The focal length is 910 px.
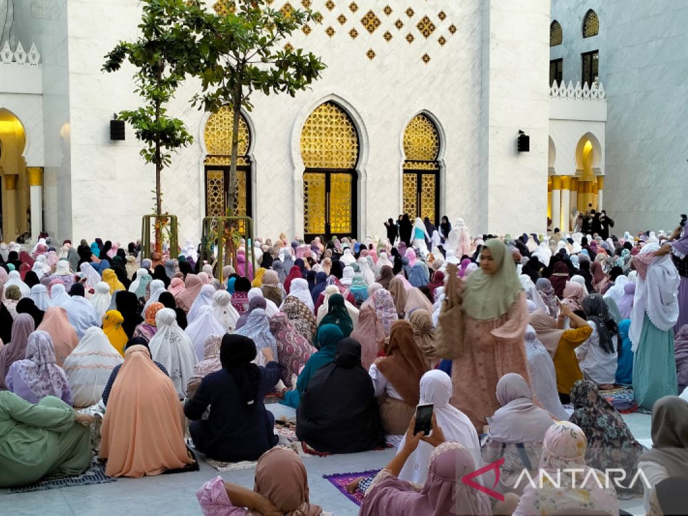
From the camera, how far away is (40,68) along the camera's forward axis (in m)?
14.3

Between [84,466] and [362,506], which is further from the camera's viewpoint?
[84,466]

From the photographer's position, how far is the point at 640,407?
5685 mm

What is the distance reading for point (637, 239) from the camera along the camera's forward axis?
1625 centimetres

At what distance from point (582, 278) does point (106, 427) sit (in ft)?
14.5

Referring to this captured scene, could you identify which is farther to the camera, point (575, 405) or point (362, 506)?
point (575, 405)

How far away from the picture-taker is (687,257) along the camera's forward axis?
6106 mm

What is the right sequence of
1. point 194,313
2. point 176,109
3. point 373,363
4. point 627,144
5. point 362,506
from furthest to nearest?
point 627,144, point 176,109, point 194,313, point 373,363, point 362,506

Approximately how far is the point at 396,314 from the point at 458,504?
11.7 ft

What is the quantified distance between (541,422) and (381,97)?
12705 millimetres

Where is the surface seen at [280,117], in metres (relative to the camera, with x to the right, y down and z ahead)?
(-1.05, -2.35, 15.10)

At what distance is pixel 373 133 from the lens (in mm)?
15949

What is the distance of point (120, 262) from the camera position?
32.2ft

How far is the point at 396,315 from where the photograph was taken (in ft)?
20.1

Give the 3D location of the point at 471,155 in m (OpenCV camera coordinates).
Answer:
(2.36, -1.91, 16.83)

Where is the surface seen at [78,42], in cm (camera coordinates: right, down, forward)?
(-390, -317, 1328)

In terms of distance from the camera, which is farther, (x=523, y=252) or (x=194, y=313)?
(x=523, y=252)

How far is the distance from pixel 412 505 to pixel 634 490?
1414 mm

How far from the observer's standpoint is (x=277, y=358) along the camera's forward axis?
6.19m

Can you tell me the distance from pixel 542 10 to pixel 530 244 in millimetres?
5744

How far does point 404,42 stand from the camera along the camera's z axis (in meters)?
16.1

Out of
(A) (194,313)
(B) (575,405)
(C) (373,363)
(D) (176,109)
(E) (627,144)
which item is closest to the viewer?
(B) (575,405)

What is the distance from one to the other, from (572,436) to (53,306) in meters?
4.54
